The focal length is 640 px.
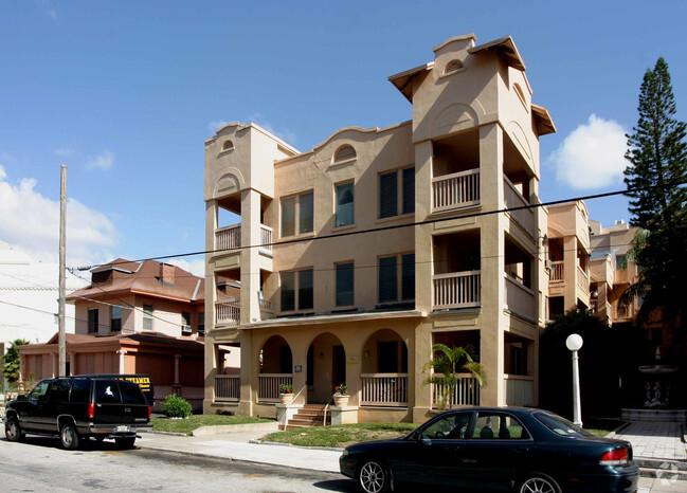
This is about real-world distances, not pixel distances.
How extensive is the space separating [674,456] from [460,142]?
462 inches

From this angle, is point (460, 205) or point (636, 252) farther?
point (636, 252)

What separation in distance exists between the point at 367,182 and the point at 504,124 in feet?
19.1

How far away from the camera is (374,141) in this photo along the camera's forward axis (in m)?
23.8

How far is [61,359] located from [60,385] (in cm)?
677

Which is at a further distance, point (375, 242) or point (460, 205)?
point (375, 242)

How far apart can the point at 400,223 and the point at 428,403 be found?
6486mm

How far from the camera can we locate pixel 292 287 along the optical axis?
1016 inches

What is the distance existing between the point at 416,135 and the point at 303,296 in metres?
8.26

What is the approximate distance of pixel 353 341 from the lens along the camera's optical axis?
21656mm

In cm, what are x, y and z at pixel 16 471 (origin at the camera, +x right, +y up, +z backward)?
(-641, -441, -1248)

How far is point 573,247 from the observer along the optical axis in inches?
1169

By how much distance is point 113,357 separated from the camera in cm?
3039

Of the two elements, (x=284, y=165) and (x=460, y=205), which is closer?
(x=460, y=205)

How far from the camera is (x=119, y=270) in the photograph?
36.0 m

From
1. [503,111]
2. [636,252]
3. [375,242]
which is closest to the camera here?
[503,111]

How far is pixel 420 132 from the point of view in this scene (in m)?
20.8

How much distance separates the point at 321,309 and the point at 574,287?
12.4 m

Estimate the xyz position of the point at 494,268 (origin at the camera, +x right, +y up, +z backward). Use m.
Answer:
(4.50, -0.64, -18.92)

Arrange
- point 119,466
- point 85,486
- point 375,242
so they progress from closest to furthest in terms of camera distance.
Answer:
point 85,486, point 119,466, point 375,242

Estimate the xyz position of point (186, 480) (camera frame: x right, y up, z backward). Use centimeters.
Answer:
(-288, -431, -1171)

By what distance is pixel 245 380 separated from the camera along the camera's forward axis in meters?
24.7

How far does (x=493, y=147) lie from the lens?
19391mm
